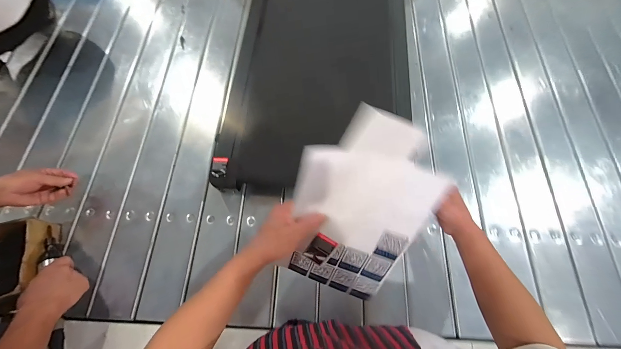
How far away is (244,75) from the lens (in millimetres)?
748

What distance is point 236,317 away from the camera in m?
0.573

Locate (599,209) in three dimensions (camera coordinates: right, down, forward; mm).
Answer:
(750, 90, 692)

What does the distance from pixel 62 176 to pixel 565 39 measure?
1555 millimetres

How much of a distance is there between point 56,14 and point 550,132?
5.651 feet

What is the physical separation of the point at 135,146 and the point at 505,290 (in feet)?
2.851

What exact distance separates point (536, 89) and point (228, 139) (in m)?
0.968

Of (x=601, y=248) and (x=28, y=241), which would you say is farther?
(x=601, y=248)

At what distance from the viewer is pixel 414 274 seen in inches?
24.39

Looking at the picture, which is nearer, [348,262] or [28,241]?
[348,262]

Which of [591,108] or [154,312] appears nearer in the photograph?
[154,312]

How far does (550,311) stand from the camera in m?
0.614

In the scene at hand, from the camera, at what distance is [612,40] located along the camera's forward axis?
98.3 cm

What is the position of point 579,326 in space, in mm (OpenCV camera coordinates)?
(599, 338, 593)

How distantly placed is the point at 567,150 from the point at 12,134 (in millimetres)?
1652

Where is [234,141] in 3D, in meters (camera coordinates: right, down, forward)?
(-0.194, -0.084, 0.683)

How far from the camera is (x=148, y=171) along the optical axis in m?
0.713

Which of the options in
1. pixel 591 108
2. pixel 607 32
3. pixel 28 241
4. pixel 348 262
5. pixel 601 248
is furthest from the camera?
pixel 607 32

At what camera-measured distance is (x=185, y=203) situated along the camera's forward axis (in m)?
0.685

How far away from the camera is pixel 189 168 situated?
0.723 metres

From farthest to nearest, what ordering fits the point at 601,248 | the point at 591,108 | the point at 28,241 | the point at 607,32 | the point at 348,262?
the point at 607,32 > the point at 591,108 > the point at 601,248 > the point at 28,241 > the point at 348,262

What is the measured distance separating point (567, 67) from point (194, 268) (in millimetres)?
1276

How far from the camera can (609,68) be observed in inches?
34.35
